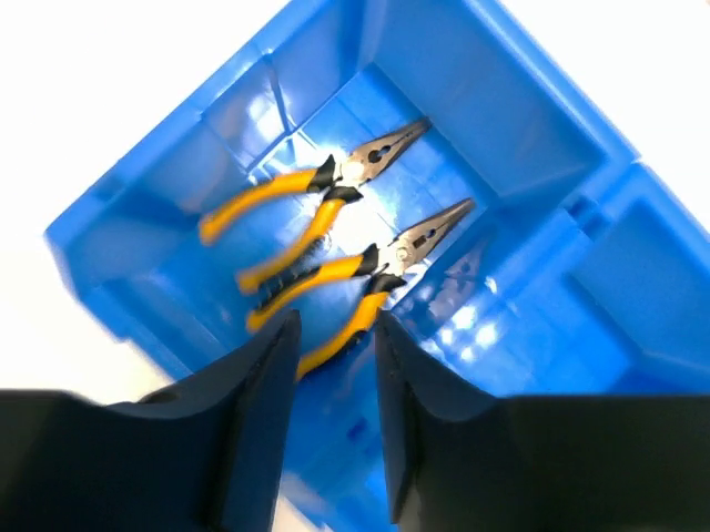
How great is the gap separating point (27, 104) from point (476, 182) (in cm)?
29.1

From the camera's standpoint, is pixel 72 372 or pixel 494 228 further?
pixel 72 372

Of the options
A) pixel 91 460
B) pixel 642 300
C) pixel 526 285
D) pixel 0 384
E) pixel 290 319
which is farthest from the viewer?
pixel 0 384

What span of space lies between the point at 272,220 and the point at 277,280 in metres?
0.040

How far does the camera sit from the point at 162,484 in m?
0.047

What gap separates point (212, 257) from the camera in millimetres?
278

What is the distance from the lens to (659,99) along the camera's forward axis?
303mm

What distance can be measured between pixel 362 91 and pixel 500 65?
0.361 feet

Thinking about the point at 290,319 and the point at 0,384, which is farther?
the point at 0,384

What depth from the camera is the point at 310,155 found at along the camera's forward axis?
28.2cm

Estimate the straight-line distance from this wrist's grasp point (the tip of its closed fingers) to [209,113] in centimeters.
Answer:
10.5

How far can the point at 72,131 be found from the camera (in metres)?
0.272

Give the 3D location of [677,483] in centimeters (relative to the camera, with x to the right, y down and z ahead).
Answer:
(2.3, 1.5, 3.0)

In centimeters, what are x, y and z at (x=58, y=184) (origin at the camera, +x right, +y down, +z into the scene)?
(-18.8, -5.6, 27.2)

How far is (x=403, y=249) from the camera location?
28.1 centimetres

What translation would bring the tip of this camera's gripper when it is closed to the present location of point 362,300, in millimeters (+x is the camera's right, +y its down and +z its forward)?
(11, 1, 127)

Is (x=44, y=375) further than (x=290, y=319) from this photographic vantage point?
Yes

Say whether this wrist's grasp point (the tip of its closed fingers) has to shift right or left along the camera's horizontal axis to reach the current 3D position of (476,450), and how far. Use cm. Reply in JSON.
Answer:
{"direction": "right", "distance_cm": 1.6}

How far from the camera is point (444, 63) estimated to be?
0.227 m

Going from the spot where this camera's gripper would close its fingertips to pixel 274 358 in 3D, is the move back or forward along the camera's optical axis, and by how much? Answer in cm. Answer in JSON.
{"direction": "back", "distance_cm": 4.7}

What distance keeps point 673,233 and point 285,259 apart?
0.203 meters

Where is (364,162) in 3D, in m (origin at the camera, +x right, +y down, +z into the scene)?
(0.006, -0.070, 0.277)

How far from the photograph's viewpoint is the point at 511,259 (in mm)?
186

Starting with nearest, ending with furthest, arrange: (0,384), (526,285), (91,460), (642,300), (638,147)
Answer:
(91,460) < (526,285) < (642,300) < (0,384) < (638,147)

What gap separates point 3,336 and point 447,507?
32.6cm

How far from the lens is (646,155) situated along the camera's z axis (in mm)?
303

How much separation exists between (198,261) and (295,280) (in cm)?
6.6
